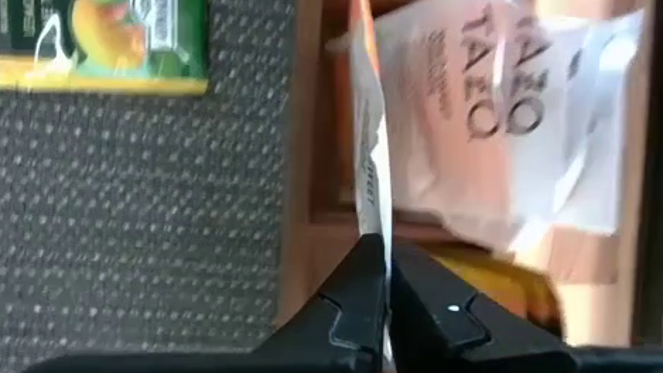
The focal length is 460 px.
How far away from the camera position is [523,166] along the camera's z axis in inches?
4.98

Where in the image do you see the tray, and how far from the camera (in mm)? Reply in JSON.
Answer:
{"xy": [301, 141], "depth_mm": 147}

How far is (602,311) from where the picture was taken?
21.6 cm

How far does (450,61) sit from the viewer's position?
0.443 feet

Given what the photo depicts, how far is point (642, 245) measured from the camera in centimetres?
21.4

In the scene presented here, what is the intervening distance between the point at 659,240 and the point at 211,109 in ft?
0.683

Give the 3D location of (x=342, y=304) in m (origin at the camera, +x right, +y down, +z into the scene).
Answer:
(0.002, 0.018, 0.071)

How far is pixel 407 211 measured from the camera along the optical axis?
0.490 ft

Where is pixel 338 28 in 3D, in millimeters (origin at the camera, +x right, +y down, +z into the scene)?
(2, -51, 150)

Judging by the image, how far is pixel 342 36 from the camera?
15.1 cm

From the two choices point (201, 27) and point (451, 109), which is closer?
point (451, 109)

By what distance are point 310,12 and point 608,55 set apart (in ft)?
0.287

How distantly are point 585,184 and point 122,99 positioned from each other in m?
0.167

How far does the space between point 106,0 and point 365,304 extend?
6.48 inches

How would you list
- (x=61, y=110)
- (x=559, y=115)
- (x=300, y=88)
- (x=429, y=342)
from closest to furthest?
1. (x=429, y=342)
2. (x=559, y=115)
3. (x=300, y=88)
4. (x=61, y=110)

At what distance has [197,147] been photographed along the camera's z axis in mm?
188

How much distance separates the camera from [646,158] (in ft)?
0.692

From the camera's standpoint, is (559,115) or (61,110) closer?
(559,115)
